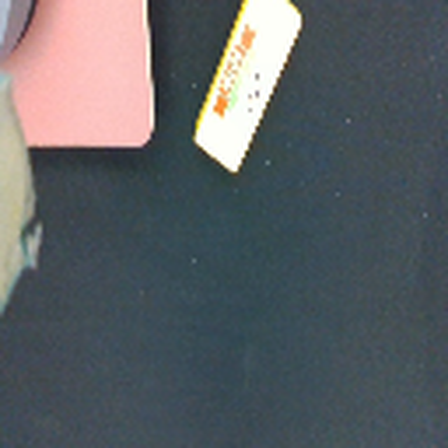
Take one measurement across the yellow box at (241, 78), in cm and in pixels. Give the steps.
Actual size ≈ 3.4 cm
Edge pixels: (219, 70), (271, 90)
Apparent size = √((271 - 219)² + (90 - 70)²) = 56 px
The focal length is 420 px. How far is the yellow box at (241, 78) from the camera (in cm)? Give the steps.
Distance from the camera = focal length × actual size / apparent size = 420 × 3.4 / 56 = 25.5 cm
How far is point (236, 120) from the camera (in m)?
0.274
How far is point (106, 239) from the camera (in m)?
0.310
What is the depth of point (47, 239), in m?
0.306
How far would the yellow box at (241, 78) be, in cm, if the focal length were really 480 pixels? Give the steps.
Distance from the camera = focal length × actual size / apparent size = 480 × 3.4 / 56 = 29.1 cm
